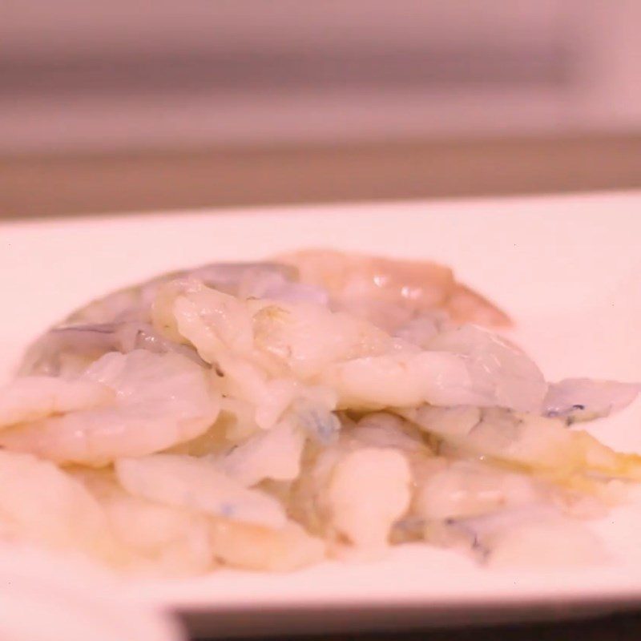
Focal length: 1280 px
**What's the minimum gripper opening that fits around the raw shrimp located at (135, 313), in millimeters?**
15 millimeters

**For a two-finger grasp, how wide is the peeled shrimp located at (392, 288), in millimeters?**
15 millimeters

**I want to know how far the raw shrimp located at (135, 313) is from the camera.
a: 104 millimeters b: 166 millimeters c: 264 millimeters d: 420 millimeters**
c

